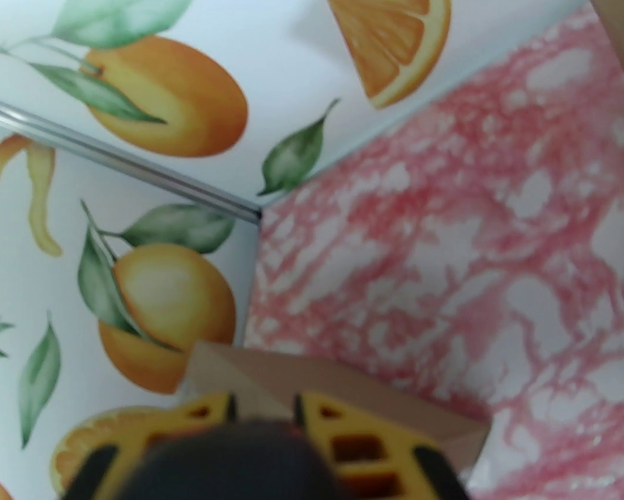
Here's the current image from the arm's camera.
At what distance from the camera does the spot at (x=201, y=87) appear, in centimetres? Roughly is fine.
49
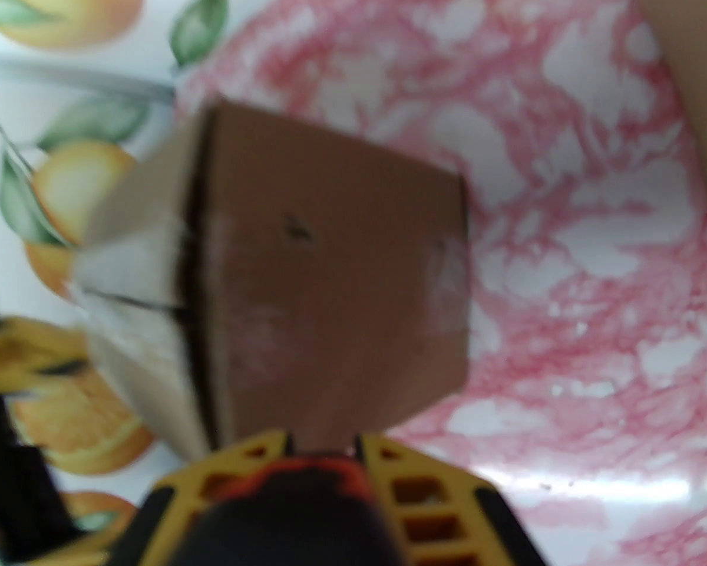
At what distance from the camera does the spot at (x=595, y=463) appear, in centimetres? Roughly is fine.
17
